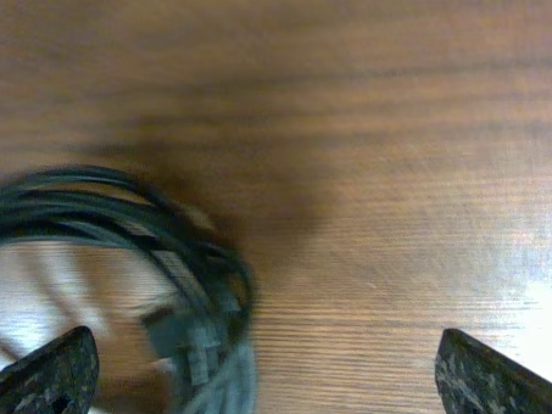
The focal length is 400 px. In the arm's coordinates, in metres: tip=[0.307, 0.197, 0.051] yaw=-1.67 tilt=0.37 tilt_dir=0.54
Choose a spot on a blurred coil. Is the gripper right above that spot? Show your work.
Blurred coil: pixel (66, 264)
Where the gripper would land: (305, 268)
Gap right in the picture ≈ -0.111 m
Gap up in the picture ≈ -0.007 m
Picture right, in the arm's axes = (cos(yaw), sin(yaw)) = (cos(-1.67), sin(-1.67)) = (-0.099, -0.995)
Picture up, in the arm's axes = (-sin(yaw), cos(yaw)) = (0.995, -0.099)
Move = gap right * picture right + gap up * picture up = -0.111 * (-0.099, -0.995) + (-0.007) * (0.995, -0.099) = (0.004, 0.111) m
Goal = tip + move = (0.307, 0.197) + (0.004, 0.111) = (0.311, 0.308) m
Length of the move = sqrt(0.004^2 + 0.111^2) = 0.111 m
Lined up (within 0.02 m)? 0.111 >= 0.02, so no
